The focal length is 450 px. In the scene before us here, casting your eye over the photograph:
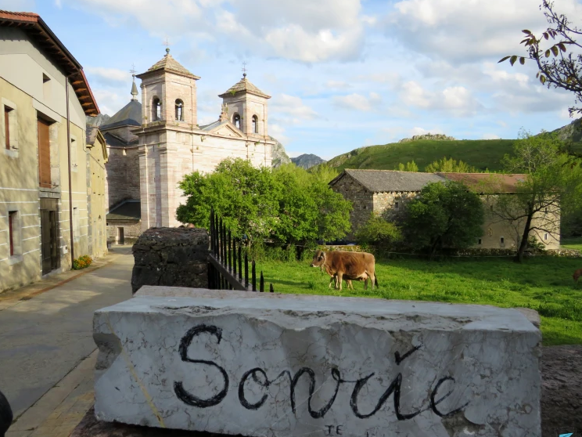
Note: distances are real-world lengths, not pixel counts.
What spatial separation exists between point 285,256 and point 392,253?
9312 millimetres

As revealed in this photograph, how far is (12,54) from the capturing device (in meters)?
13.7

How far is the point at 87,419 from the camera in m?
3.14

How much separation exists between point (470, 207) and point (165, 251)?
3284cm

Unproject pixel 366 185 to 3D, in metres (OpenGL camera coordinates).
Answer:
(6.06, 2.61, -36.09)

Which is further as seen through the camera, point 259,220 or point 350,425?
point 259,220

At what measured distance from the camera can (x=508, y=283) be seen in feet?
69.8

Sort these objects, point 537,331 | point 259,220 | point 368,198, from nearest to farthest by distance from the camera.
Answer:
point 537,331 → point 259,220 → point 368,198

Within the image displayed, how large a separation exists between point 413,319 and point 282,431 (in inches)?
41.6

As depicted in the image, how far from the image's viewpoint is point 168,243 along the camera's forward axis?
5621 mm

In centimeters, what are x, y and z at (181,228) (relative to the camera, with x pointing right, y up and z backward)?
(-152, -14, -631)

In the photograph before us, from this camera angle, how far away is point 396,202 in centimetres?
3678

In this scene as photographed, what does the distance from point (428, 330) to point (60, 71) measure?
19.6 metres

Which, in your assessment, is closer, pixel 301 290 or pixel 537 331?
pixel 537 331

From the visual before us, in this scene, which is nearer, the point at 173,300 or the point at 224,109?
the point at 173,300

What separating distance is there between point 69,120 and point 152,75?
756 inches

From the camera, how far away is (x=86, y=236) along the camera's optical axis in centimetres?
2195

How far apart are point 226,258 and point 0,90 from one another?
35.4 ft

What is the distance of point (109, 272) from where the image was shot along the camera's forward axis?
18673mm

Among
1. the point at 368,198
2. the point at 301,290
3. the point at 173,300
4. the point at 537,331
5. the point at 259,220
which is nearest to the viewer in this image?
the point at 537,331

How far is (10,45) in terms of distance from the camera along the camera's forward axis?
13.5m

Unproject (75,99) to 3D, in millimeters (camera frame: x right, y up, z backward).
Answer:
(-9706, 5379, -20461)

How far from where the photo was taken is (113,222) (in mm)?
41389
